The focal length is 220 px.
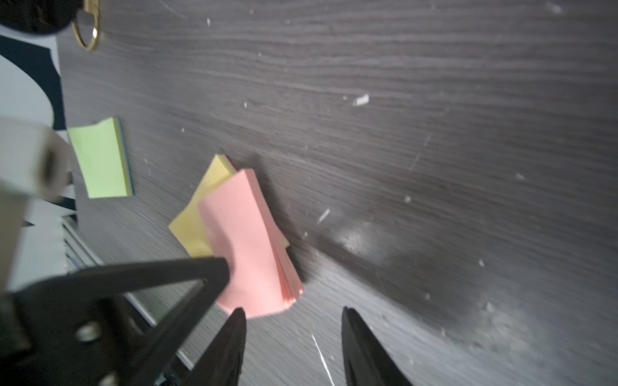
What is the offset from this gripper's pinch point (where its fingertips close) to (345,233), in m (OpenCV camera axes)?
(0.025, -0.032, 0.020)

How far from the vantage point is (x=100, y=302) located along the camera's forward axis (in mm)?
93

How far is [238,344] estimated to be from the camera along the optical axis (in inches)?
3.26

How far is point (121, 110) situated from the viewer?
219 millimetres

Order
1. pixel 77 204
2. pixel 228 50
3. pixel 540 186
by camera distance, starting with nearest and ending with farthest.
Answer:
pixel 540 186 < pixel 228 50 < pixel 77 204

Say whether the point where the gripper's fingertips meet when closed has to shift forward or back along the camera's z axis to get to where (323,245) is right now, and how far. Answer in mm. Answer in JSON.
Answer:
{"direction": "forward", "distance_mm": 28}

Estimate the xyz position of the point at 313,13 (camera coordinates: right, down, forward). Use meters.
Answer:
(0.008, -0.082, 0.105)

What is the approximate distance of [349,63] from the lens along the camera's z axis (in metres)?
0.100

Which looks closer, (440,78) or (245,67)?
(440,78)

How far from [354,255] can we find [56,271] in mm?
582

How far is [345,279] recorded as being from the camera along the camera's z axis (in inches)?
4.69

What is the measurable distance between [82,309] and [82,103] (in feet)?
0.958

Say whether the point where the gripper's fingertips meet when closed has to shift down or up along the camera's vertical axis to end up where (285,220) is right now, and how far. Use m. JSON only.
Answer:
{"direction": "up", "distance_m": 0.036}

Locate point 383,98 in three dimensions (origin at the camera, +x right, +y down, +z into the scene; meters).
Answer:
(0.038, -0.040, 0.096)

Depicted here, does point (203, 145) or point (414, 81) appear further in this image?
point (203, 145)

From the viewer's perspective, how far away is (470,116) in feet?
0.268

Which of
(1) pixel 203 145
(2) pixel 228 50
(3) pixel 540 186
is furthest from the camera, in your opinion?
(1) pixel 203 145

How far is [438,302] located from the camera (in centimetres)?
9.7

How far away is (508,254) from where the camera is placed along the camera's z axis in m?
0.082

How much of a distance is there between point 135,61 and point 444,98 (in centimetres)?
23.9

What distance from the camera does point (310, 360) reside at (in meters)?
0.142

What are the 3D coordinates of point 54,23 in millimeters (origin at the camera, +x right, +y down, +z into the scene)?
(-217, -144, 193)

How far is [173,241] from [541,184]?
0.246 metres

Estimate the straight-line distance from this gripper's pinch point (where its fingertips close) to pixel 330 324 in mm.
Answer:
45

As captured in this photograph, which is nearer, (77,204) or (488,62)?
(488,62)

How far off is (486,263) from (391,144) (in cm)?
5.8

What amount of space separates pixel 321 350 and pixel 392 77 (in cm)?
14.7
